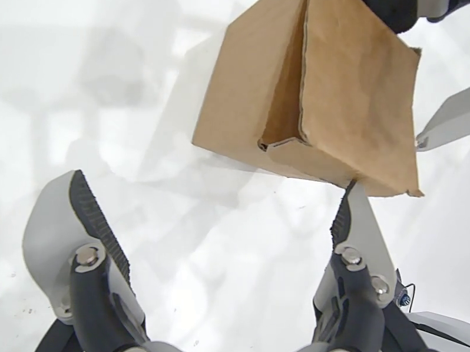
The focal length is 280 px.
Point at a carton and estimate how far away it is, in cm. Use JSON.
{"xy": [331, 85], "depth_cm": 10.5}
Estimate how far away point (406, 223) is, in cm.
30.2
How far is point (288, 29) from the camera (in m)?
0.11
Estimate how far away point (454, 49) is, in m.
0.30
